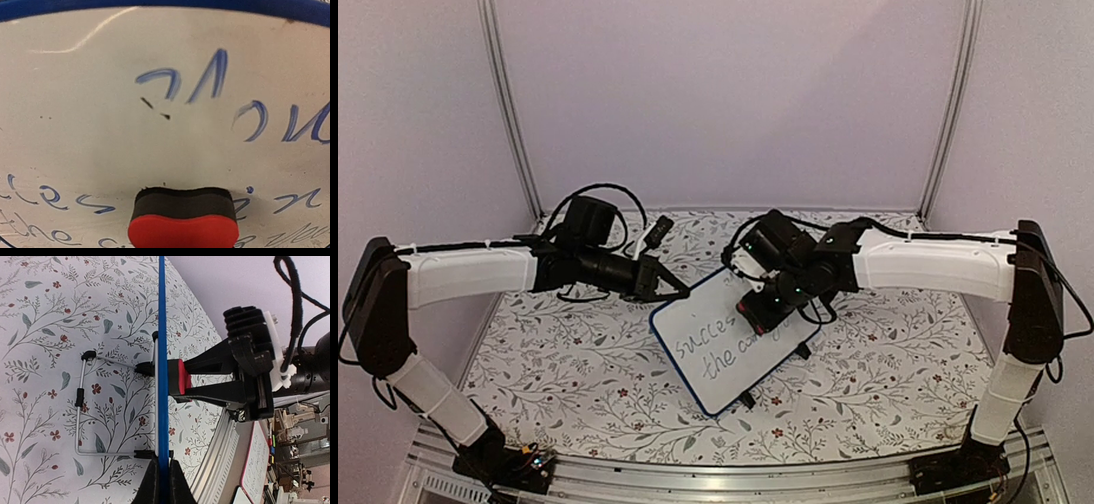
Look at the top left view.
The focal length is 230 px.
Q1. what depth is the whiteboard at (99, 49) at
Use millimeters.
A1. 51 millimeters

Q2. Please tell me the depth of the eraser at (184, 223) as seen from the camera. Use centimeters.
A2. 6.9 centimeters

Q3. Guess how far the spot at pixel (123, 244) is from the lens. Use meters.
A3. 0.125 meters

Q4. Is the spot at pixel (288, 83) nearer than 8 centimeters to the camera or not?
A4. yes

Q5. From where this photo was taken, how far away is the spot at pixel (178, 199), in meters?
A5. 0.078 meters

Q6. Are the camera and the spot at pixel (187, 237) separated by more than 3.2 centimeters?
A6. yes

